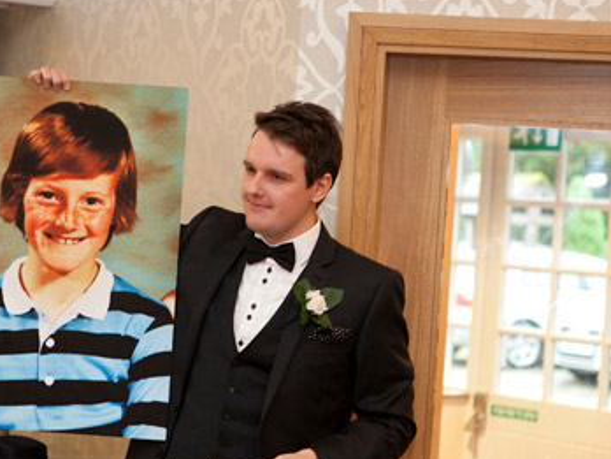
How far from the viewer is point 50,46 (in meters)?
3.60

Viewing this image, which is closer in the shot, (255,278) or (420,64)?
(255,278)

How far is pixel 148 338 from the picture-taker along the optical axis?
2.20 meters

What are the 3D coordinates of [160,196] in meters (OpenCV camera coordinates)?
(-0.32, -0.07, 2.25)

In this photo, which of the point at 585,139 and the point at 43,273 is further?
the point at 585,139

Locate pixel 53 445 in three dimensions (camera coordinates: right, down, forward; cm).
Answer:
(-90, 77, 358)

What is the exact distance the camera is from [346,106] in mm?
2680

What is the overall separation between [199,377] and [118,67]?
1.45 meters

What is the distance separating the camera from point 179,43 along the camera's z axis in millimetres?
3097

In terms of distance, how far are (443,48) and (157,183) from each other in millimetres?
876

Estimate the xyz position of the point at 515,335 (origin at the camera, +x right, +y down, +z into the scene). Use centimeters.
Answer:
(55, 28, 270)

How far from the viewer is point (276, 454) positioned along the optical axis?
6.95ft

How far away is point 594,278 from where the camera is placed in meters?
2.70

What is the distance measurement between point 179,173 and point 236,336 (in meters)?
0.39

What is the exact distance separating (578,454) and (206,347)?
1089mm

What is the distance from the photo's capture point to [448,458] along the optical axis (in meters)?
2.73

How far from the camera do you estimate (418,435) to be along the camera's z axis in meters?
2.73

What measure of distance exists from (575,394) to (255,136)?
1.13m

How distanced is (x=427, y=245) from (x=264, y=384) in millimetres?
780

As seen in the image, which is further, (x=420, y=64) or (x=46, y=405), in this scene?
(x=420, y=64)

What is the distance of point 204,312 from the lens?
221 cm
